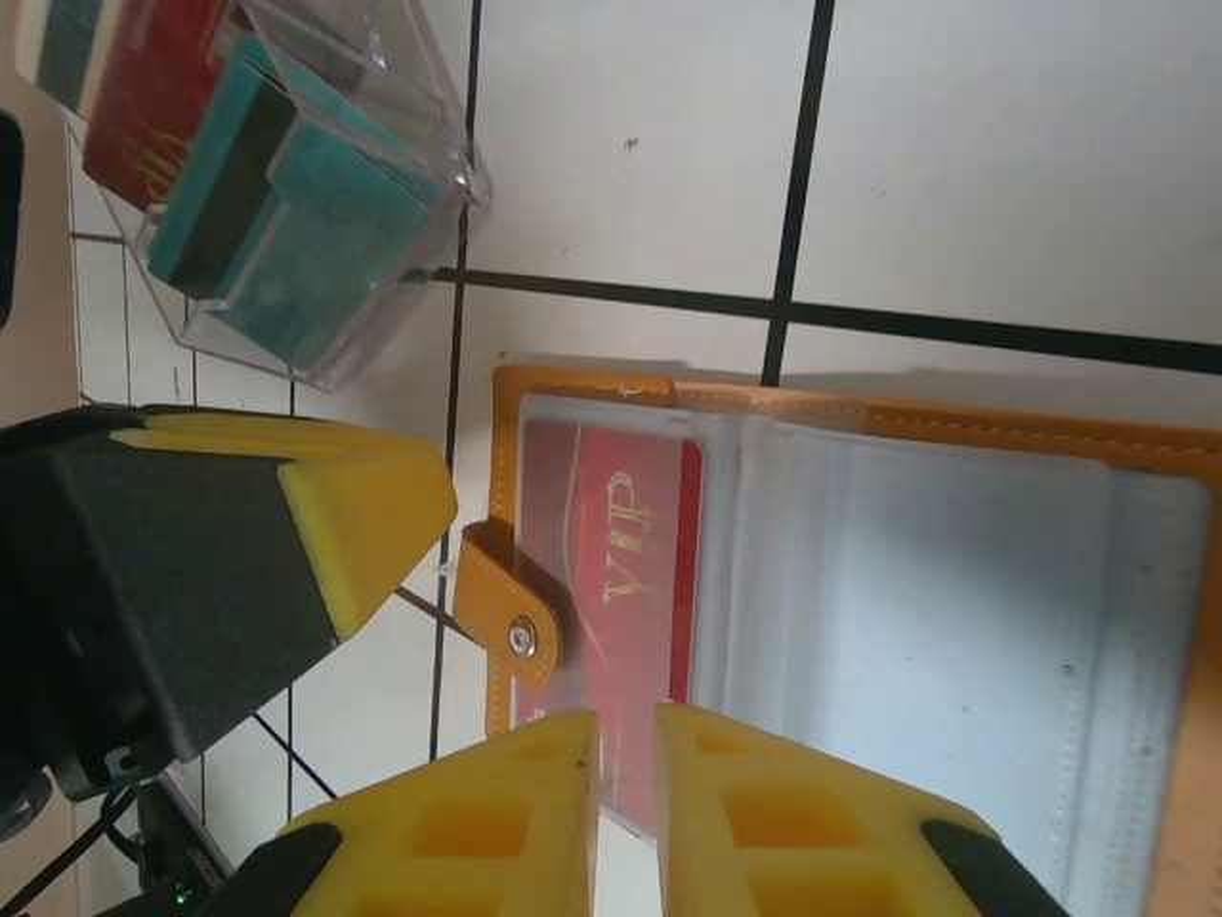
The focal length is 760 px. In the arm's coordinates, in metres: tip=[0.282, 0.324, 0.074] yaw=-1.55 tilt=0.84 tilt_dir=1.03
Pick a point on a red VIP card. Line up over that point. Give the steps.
Red VIP card: pixel (611, 583)
Spot straight below the gripper: (820, 653)
Offset right in the picture ≈ -0.050 m
Offset up in the picture ≈ 0.005 m
Picture right, in the arm's axes = (cos(yaw), sin(yaw)) = (cos(-1.55), sin(-1.55)) = (0.021, -1.000)
Picture up, in the arm's axes = (-sin(yaw), cos(yaw)) = (1.000, 0.021)
Move = offset right · picture right + offset up · picture up = -0.050 · (0.021, -1.000) + 0.005 · (1.000, 0.021) = (0.004, 0.050) m
New position = tip + move = (0.282, 0.324) + (0.004, 0.050) = (0.286, 0.374) m
Length of the move = √(0.004² + 0.050²) = 0.050 m
Lined up to begin with (within 0.02 m)? 0.050 ≥ 0.02, so no
